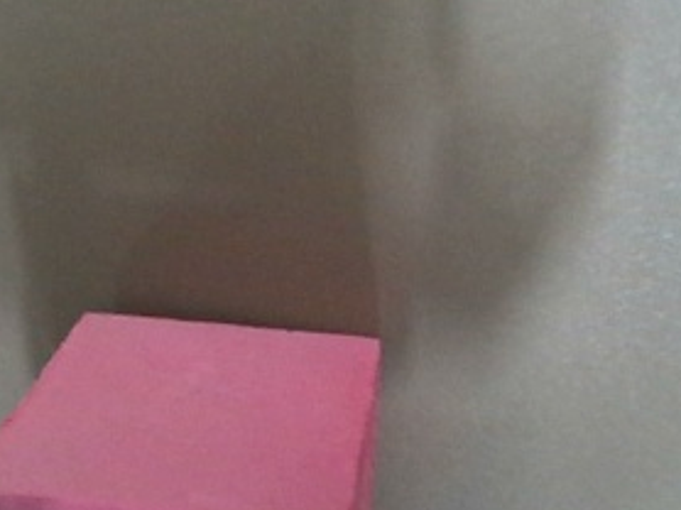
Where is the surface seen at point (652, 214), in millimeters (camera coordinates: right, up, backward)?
(51, 7, -162)

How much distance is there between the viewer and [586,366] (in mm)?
173

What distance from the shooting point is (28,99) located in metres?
0.173

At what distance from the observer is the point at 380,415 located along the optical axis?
18.5 cm

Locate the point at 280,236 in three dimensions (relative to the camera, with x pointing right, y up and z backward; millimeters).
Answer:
(-11, 3, -174)

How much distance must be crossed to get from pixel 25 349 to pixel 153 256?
0.126 feet

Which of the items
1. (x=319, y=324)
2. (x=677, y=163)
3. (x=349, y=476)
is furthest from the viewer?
(x=319, y=324)

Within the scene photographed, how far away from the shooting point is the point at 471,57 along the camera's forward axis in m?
0.158

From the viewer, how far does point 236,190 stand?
0.566 ft

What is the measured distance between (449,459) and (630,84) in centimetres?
7.7

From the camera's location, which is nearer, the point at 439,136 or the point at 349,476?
the point at 349,476

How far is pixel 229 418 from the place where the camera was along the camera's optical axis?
14.6 centimetres

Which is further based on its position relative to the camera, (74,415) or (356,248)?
(356,248)

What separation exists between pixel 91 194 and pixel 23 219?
0.016m

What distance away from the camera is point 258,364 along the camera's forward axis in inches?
6.42

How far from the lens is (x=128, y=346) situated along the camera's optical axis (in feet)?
0.546

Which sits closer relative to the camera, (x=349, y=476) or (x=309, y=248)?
(x=349, y=476)

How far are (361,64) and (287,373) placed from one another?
5.3cm

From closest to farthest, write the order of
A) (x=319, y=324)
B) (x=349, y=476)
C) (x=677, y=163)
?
(x=349, y=476) < (x=677, y=163) < (x=319, y=324)

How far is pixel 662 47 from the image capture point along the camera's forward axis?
0.153 m

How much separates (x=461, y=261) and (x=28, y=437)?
8.0 cm

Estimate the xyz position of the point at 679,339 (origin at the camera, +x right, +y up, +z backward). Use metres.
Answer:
(0.057, -0.014, -0.169)
